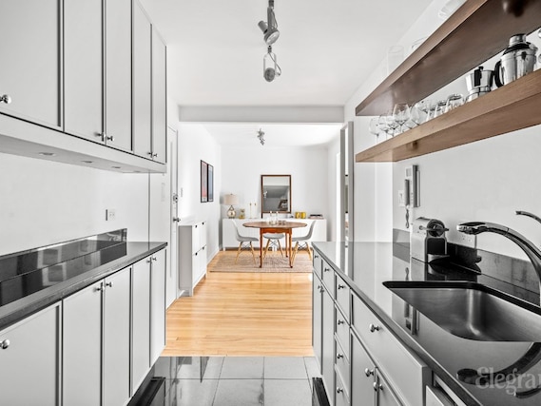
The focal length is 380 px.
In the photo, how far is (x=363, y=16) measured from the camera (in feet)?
8.32

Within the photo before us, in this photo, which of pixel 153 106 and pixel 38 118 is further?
pixel 153 106

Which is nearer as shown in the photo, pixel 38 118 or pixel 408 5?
pixel 38 118

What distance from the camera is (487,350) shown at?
32.0 inches

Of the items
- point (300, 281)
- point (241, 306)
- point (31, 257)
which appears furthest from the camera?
point (300, 281)

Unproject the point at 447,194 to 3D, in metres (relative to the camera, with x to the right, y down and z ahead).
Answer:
(0.97, -0.05, 2.12)

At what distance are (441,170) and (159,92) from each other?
1961mm

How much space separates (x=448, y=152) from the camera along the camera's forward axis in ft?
6.89

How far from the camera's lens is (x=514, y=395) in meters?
0.62

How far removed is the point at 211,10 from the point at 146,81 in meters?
0.61

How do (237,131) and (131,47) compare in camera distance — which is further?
(237,131)

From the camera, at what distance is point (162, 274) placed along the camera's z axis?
278cm

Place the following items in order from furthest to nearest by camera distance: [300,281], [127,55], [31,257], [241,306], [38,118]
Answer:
[300,281] → [241,306] → [127,55] → [31,257] → [38,118]

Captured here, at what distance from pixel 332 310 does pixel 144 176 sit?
2150 mm

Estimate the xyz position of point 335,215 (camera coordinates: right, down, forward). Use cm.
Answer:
(139, 27, 829)

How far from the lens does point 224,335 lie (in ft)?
11.3

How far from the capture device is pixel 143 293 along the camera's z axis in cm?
228

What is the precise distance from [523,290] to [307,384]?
163 cm

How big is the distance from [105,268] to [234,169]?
7.31 metres

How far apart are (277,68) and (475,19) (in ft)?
7.03

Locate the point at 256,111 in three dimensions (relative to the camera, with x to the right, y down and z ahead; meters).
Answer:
(-0.18, -1.15, 4.85)

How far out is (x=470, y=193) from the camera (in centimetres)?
189

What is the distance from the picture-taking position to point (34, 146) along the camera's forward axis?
55.4 inches
